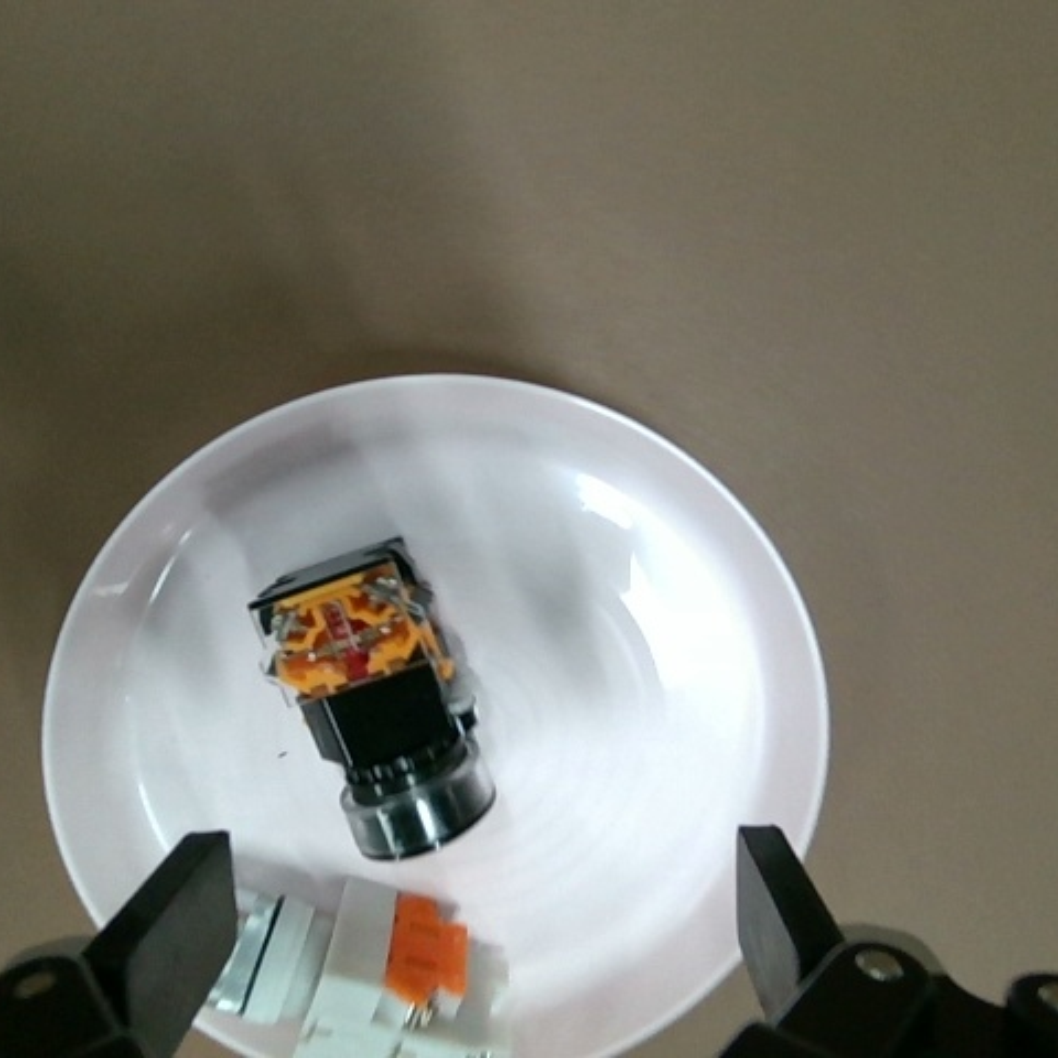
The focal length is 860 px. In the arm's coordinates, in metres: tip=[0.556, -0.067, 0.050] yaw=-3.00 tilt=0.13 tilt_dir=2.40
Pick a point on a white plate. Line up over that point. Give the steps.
White plate: at (627, 616)
Spot straight below the gripper: (481, 772)
Gap right in the picture ≈ 0.037 m
Gap up in the picture ≈ 0.029 m
Picture right, in the arm's axes = (cos(yaw), sin(yaw)) = (cos(-3.00), sin(-3.00)) = (-0.990, -0.141)
Picture up, in the arm's axes = (-sin(yaw), cos(yaw)) = (0.141, -0.990)
Move = gap right × picture right + gap up × picture up = 0.037 × (-0.990, -0.141) + 0.029 × (0.141, -0.990) = (-0.033, -0.034) m
Target = tip + move = (0.556, -0.067) + (-0.033, -0.034) = (0.523, -0.101) m
Length of the move = √((-0.033)² + (-0.034)²) = 0.047 m
Lined up to begin with (within 0.02 m)? 0.047 ≥ 0.02, so no
